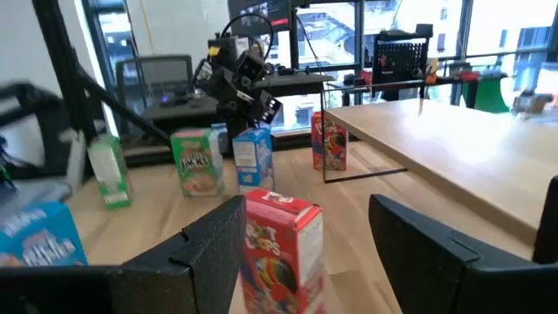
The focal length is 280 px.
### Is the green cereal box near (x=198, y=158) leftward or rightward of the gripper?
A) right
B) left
B) left

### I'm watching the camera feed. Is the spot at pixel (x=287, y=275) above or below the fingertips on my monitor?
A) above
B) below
B) below

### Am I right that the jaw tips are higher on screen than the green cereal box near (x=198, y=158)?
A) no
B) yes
A) no

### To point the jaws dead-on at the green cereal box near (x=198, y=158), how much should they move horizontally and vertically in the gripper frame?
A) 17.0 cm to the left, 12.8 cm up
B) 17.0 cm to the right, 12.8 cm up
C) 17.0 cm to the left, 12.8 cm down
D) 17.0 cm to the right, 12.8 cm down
C) 17.0 cm to the left, 12.8 cm down

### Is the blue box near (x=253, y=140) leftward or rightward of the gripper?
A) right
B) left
B) left

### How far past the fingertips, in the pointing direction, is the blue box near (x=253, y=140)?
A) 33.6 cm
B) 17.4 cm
A) 33.6 cm

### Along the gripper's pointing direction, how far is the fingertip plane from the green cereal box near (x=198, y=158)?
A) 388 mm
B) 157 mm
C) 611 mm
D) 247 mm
A) 388 mm

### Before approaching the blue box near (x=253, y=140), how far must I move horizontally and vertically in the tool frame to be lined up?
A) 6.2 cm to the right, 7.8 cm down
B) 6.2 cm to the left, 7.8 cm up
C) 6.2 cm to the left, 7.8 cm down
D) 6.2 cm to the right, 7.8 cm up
C) 6.2 cm to the left, 7.8 cm down

